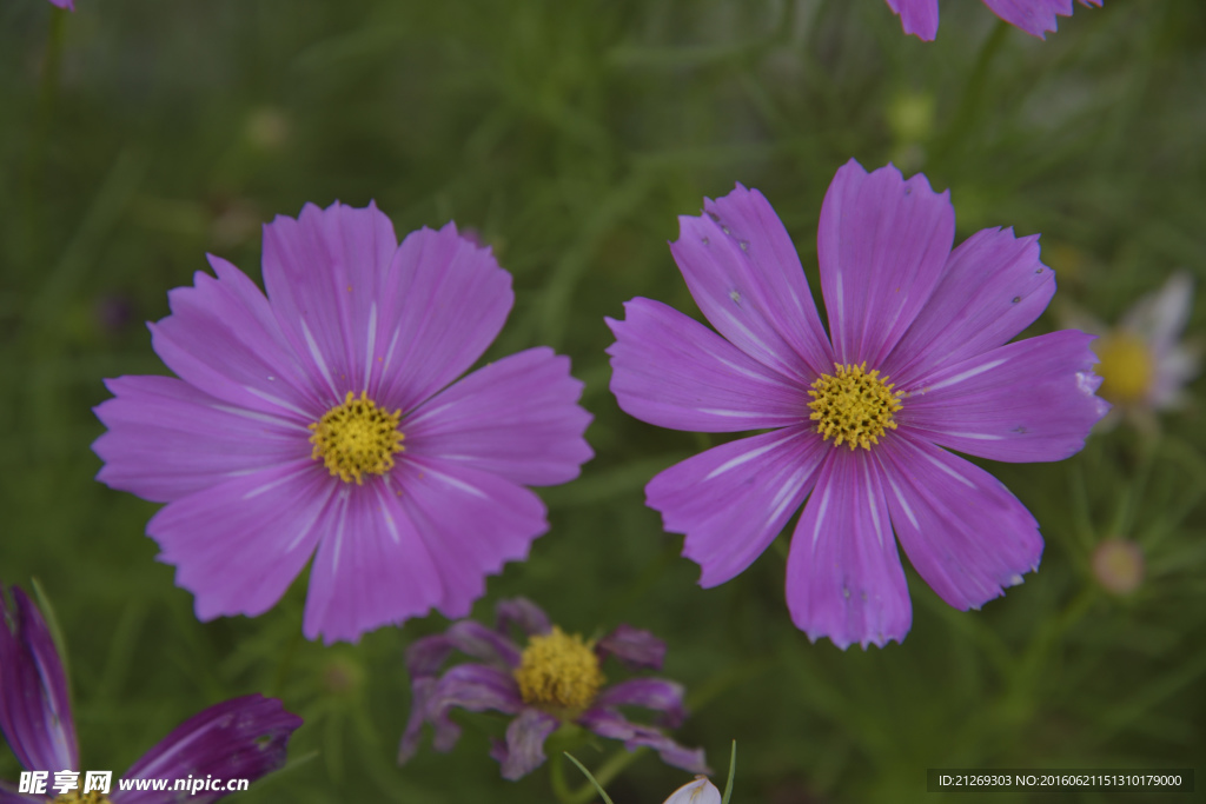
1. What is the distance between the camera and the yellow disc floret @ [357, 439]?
19.4 centimeters
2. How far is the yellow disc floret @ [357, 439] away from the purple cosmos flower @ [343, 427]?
0.4 centimeters
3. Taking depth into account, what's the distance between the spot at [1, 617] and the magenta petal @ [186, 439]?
3.7 centimeters
